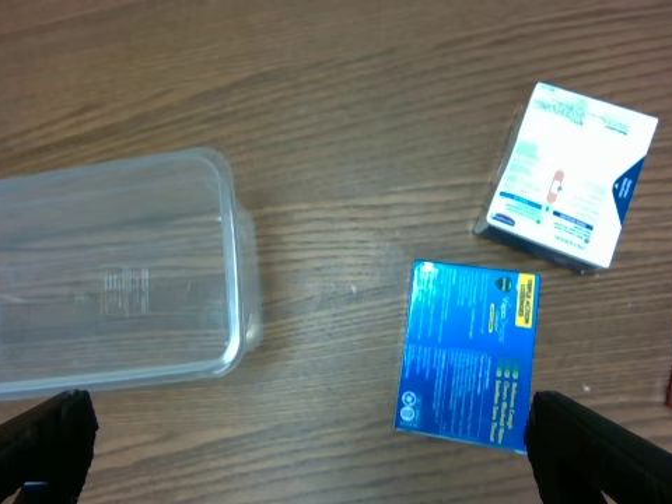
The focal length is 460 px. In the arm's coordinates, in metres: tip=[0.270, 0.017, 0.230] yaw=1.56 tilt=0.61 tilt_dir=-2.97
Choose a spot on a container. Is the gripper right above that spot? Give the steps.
Container: at (107, 301)
Where the gripper would land: (347, 355)
Gap right in the picture ≈ -0.193 m
Gap up in the picture ≈ 0.039 m
Picture right, in the arm's axes = (cos(yaw), sin(yaw)) = (cos(1.56), sin(1.56)) = (0.011, 1.000)
Picture up, in the arm's axes = (-sin(yaw), cos(yaw)) = (-1.000, 0.011)
Move = gap right * picture right + gap up * picture up = -0.193 * (0.011, 1.000) + 0.039 * (-1.000, 0.011) = (-0.041, -0.193) m
Target = tip + move = (0.270, 0.017) + (-0.041, -0.193) = (0.229, -0.176) m
Distance to move = sqrt((-0.041)^2 + (-0.193)^2) = 0.197 m
Lined up (within 0.02 m)? 0.197 >= 0.02, so no
